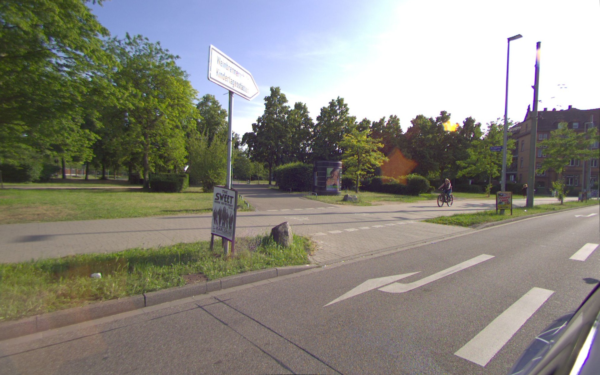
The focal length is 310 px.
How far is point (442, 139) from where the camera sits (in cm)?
5290

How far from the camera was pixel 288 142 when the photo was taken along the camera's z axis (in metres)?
46.7

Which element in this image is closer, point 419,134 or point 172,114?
point 172,114

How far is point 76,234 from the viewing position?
21.4 feet

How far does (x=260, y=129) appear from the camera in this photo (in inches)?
1761

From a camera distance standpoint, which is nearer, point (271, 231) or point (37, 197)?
point (271, 231)

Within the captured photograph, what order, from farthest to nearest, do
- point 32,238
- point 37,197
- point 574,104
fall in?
point 574,104 > point 37,197 > point 32,238

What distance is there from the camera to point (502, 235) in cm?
932

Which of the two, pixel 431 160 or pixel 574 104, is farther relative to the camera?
pixel 574 104

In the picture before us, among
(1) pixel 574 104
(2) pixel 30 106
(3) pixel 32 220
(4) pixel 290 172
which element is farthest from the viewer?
(1) pixel 574 104

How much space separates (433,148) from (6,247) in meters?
52.4

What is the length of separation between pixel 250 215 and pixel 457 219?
827cm

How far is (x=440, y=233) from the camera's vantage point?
945cm

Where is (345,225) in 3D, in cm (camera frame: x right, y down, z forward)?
(153, 124, 967)

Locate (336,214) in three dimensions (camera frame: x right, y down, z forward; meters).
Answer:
(1.59, 1.14, 12.16)

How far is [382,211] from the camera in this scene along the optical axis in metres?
14.1

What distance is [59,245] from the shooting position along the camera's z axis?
5.65 metres

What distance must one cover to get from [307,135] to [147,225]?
39254mm

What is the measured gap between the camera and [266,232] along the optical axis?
26.3 ft

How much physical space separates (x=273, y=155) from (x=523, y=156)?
60673 millimetres

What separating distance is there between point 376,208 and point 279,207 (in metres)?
4.83

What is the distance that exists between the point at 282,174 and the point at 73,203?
19.0 meters

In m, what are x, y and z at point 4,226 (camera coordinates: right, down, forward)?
(-6.56, 0.93, 6.99)
